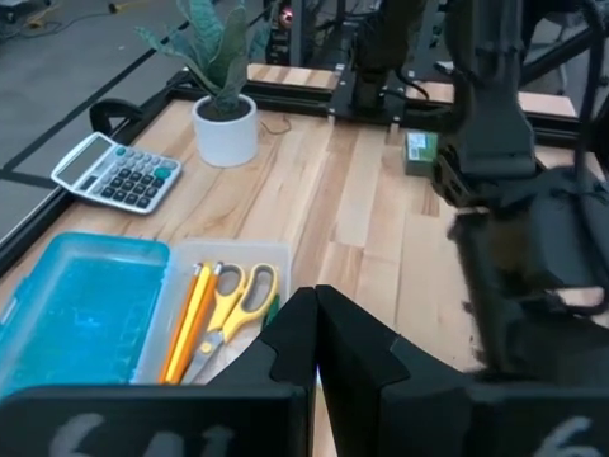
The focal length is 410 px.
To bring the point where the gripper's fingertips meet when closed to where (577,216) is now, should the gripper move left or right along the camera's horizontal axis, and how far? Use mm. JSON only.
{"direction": "right", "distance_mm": 162}

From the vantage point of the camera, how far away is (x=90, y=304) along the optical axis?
43.6 centimetres

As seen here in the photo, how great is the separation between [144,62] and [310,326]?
364.7 centimetres

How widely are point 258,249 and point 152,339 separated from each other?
16.6 cm

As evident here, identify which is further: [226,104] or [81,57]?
[81,57]

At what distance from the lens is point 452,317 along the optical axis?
17.62 inches

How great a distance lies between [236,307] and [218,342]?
0.136 ft

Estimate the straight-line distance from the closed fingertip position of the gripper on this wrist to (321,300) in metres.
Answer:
0.015

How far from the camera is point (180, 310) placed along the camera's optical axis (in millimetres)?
428

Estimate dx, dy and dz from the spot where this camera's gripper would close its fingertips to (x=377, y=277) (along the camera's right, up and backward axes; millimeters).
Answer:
(82, -37, -374)

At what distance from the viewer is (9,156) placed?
2256 mm

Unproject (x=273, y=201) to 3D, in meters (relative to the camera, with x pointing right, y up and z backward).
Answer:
(-0.045, 0.038, -0.576)

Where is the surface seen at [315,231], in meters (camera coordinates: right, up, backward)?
(0.013, -0.004, -0.534)

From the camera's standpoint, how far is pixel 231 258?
0.496 metres

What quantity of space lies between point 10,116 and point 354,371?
129.54 inches

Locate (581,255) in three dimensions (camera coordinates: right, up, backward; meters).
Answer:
(0.162, -0.016, -0.252)

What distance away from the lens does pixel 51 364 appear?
380mm

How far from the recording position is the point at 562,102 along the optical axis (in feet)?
2.636

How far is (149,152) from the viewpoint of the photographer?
65.3cm

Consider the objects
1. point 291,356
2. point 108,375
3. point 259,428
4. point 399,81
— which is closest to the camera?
point 259,428

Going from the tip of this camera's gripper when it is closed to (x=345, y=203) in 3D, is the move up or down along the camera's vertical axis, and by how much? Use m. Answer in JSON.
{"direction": "up", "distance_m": 0.054}

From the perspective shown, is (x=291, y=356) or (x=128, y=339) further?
(x=128, y=339)

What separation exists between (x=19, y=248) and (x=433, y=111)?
66.4 centimetres

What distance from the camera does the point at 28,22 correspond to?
3.818 meters

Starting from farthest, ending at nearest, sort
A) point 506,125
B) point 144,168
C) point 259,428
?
point 144,168, point 506,125, point 259,428

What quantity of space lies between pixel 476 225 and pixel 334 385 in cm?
27.1

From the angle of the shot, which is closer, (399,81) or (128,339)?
(128,339)
